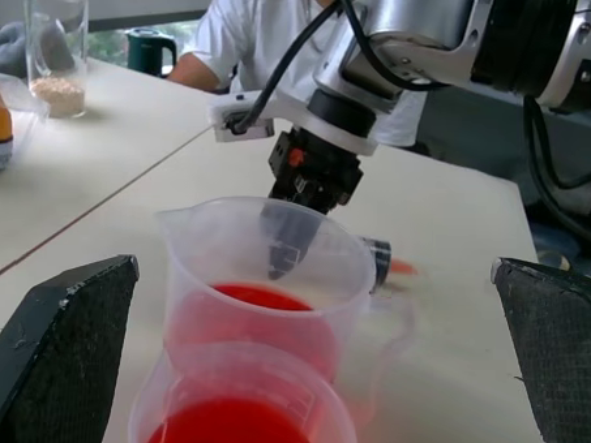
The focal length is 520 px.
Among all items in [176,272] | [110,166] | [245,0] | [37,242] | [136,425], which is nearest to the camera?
[136,425]

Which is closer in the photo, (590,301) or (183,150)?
(590,301)

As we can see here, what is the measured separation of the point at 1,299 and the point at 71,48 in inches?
13.29

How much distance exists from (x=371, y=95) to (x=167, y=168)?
250mm

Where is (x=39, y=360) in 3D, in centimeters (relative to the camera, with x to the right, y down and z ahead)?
(-3.1, 1.7, 6.1)

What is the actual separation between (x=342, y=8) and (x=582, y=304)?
0.921 feet

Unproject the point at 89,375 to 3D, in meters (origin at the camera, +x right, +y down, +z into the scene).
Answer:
(-0.030, 0.023, 0.074)

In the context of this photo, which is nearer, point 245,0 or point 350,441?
point 350,441

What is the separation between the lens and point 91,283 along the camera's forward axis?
0.078 metres

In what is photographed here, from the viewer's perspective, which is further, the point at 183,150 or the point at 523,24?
the point at 183,150

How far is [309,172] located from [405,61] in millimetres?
90

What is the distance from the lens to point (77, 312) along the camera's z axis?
0.071 meters

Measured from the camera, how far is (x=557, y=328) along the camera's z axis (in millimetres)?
79

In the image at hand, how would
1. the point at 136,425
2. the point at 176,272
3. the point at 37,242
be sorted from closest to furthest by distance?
the point at 136,425 < the point at 176,272 < the point at 37,242

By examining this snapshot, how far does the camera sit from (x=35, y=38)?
0.522m

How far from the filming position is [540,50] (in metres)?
0.279

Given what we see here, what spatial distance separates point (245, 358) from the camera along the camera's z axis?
8.12 inches

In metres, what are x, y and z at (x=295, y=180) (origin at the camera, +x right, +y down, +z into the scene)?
(0.000, -0.027, 0.348)

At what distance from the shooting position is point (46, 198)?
1.350 ft

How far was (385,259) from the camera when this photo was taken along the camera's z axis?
386mm

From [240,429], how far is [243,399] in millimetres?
12

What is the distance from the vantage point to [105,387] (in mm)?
79

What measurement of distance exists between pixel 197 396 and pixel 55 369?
5.83 inches
